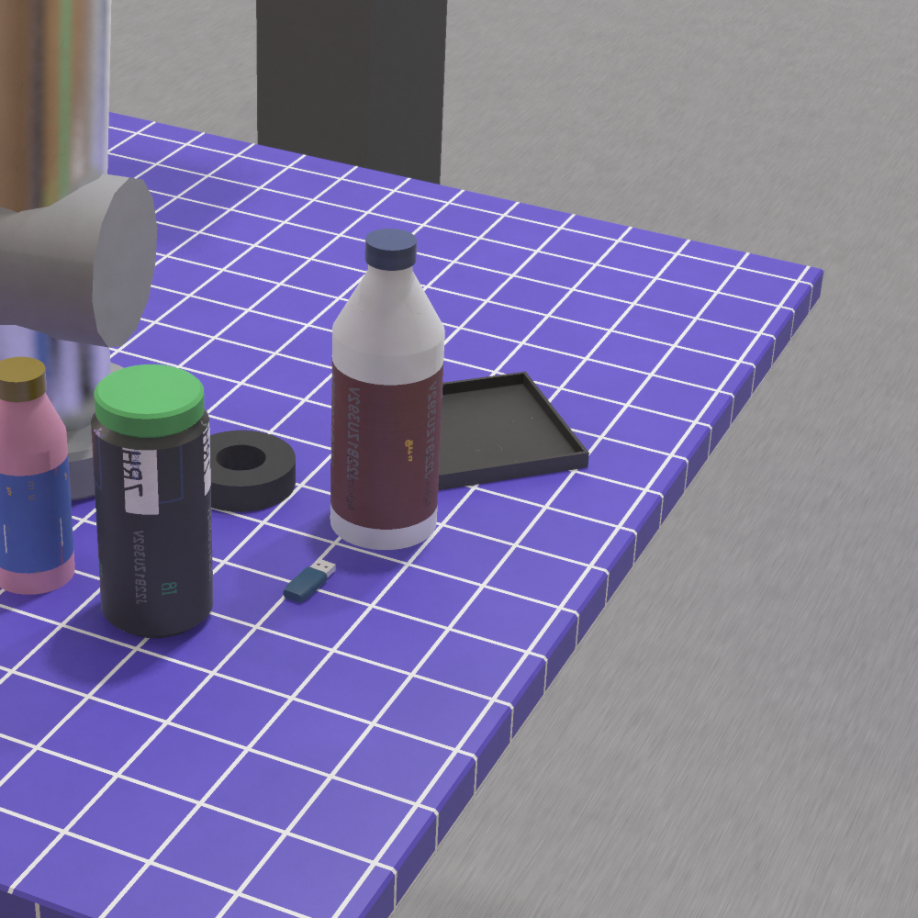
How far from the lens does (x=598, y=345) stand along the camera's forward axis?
1542 millimetres

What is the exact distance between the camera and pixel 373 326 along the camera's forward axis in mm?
1230

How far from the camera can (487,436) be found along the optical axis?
1417mm

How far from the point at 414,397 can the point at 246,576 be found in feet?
0.486

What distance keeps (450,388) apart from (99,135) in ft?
1.050

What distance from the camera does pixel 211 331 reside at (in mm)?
1536

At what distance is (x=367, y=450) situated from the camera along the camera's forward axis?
1.264 meters

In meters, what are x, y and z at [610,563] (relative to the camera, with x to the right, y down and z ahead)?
(0.093, 0.064, 1.297)

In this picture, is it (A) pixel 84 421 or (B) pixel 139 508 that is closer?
(B) pixel 139 508

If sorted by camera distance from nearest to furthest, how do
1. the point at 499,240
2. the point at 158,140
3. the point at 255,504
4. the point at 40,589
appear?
the point at 40,589, the point at 255,504, the point at 499,240, the point at 158,140

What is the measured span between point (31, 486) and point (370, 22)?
81.48 inches

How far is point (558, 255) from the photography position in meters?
1.670

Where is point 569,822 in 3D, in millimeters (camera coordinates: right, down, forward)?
(130, 428, 2490)

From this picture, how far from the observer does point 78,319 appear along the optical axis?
1.270 meters

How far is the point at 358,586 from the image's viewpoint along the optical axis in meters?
1.265

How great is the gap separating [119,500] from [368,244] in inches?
8.19

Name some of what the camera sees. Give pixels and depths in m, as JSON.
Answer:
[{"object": "tray", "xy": [502, 432], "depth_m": 1.422}, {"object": "plug", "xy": [308, 580], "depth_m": 1.255}]

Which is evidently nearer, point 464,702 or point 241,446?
point 464,702
